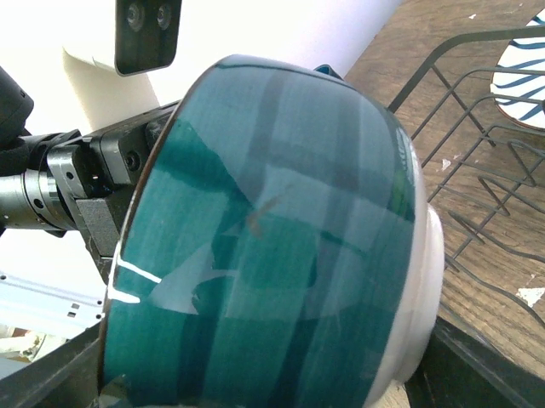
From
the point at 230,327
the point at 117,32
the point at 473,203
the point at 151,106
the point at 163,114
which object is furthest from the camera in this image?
the point at 473,203

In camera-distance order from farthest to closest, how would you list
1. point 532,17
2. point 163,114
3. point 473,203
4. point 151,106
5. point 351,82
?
point 351,82, point 532,17, point 473,203, point 151,106, point 163,114

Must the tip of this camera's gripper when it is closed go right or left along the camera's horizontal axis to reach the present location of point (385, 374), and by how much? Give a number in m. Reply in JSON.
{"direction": "right", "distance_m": 0.020}

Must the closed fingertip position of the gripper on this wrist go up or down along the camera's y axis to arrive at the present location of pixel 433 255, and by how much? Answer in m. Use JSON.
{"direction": "up", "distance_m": 0.023}

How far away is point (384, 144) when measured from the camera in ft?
0.222

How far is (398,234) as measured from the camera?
0.061 metres

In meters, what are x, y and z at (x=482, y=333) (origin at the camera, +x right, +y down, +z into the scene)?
(0.166, 0.102, 0.258)

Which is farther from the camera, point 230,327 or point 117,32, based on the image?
point 117,32

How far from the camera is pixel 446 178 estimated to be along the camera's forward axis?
35.2 cm

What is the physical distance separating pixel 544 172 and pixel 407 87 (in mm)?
138

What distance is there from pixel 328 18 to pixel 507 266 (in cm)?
58.8

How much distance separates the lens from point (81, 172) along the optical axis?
0.119 m

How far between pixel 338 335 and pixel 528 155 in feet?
1.110

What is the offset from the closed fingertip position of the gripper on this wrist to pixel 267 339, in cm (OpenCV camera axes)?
(-0.2, -1.2, -4.1)

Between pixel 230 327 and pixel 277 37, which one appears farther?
pixel 277 37

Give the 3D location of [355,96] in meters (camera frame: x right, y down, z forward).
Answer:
(0.019, -0.024, 0.075)

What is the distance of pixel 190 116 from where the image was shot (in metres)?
0.062

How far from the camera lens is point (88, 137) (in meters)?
0.124

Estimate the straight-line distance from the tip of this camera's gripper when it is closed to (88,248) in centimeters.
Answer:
8.6

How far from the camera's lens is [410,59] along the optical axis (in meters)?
0.516

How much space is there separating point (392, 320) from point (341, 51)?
737mm

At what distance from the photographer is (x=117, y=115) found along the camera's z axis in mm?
146

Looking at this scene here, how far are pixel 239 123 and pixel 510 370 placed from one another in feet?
0.218

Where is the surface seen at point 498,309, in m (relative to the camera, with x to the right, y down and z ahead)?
(0.179, 0.083, 0.258)

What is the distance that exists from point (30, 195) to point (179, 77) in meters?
0.521

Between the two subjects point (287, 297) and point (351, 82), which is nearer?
point (287, 297)

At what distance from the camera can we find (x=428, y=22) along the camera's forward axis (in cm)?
52.7
